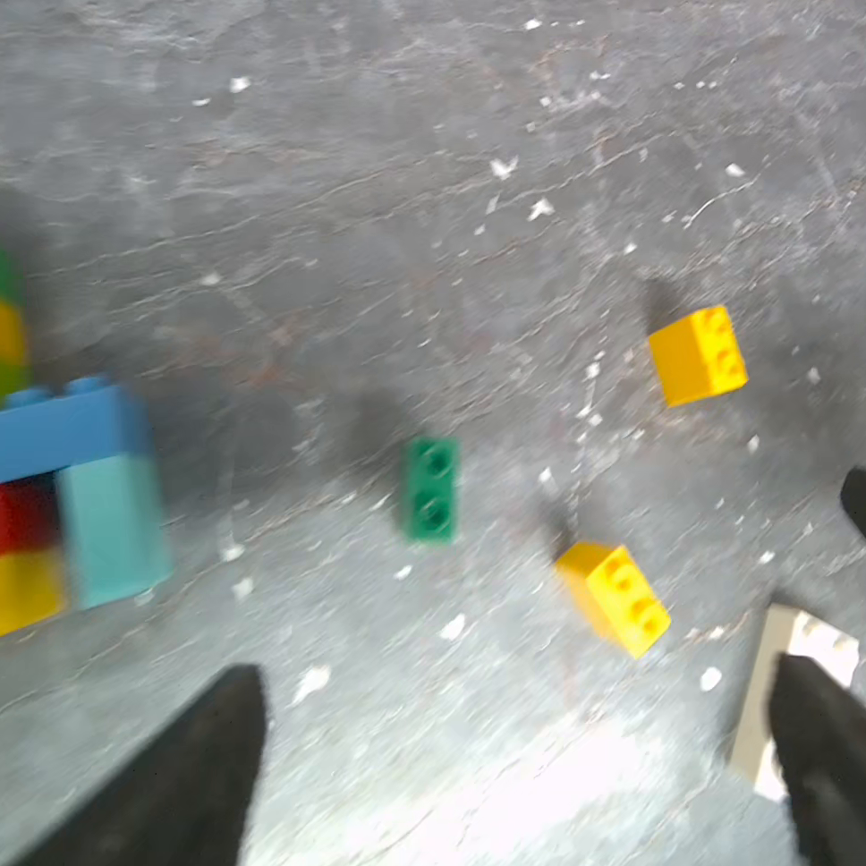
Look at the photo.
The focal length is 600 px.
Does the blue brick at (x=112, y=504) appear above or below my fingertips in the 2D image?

Above

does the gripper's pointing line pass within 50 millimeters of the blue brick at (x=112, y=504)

Nope

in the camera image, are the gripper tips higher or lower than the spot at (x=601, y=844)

Higher

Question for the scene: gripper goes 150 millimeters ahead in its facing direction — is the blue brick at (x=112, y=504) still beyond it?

Nope

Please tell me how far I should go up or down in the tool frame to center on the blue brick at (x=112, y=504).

Down: 26 millimeters

